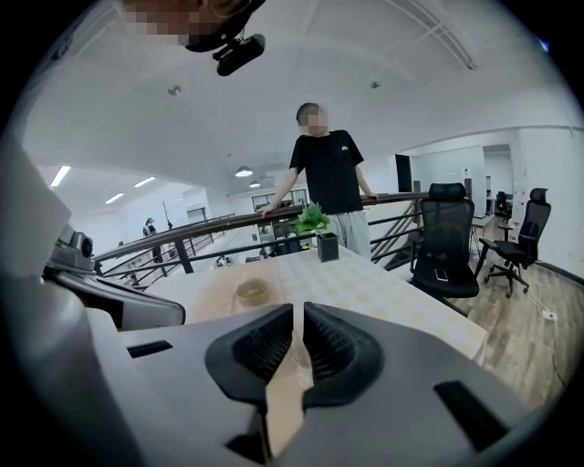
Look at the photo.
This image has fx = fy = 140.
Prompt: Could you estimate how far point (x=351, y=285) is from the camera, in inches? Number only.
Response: 17.1

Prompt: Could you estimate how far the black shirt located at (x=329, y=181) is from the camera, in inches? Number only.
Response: 31.3

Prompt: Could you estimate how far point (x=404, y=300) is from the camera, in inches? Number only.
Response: 12.2

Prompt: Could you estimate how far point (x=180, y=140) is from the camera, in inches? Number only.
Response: 81.7

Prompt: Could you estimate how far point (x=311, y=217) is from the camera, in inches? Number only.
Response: 21.6

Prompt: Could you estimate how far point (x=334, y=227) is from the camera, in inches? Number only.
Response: 32.2

